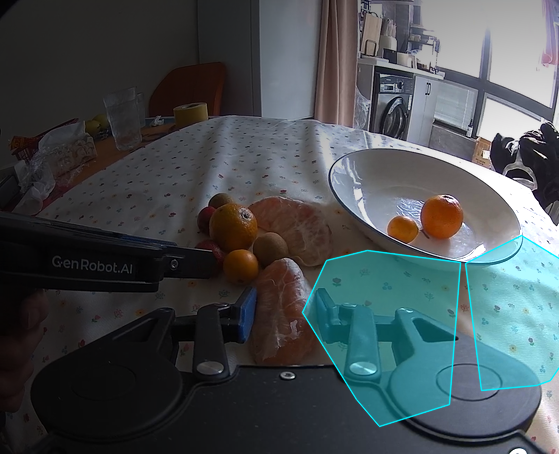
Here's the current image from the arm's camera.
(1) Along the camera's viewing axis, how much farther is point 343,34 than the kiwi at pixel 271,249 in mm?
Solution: 786
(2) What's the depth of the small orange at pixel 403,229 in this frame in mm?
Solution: 200
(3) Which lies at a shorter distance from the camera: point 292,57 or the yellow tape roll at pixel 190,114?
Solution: yellow tape roll at pixel 190,114
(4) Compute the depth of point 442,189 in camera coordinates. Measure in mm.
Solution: 275
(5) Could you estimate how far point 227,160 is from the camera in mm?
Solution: 352
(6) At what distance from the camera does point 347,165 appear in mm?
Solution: 271
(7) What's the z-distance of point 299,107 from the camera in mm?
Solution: 1122
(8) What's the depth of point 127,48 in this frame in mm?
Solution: 856
